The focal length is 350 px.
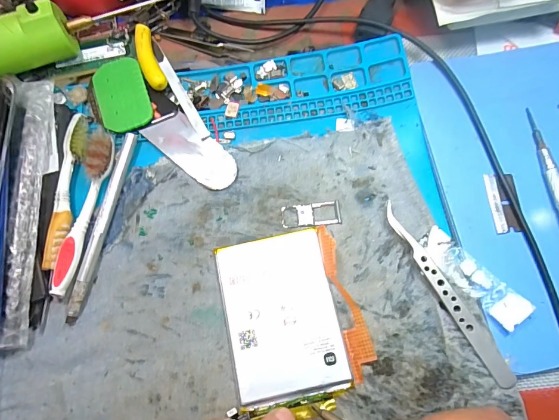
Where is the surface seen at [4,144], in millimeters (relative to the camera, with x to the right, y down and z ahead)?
(-168, -40, 214)

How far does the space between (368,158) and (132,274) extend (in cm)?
17.2

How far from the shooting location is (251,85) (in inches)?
10.13

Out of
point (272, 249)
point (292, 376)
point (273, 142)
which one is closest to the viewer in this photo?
point (292, 376)

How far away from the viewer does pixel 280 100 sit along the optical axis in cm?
25.4

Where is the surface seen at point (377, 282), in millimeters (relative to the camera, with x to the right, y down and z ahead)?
(61, 45, 218)

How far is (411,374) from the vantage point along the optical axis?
20.1 cm

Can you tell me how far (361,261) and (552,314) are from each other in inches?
4.49

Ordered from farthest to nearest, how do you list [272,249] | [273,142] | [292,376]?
[273,142] > [272,249] > [292,376]

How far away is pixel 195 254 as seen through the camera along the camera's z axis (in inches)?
8.89

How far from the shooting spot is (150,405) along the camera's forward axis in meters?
0.199

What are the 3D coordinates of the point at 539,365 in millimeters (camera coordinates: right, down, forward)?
(148, 88, 200)

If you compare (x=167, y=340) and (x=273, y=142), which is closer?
(x=167, y=340)

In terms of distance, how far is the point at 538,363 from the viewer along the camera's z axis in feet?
0.657

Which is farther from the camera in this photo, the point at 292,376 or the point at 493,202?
the point at 493,202

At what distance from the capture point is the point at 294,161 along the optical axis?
242mm

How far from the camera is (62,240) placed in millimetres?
217

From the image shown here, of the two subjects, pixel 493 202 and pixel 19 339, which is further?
pixel 493 202

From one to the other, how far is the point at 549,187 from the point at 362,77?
142 mm

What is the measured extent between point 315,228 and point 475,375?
0.395 feet

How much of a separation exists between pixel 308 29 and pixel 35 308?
0.893ft

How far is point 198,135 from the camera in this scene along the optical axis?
24.3 cm

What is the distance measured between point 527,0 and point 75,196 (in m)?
0.328
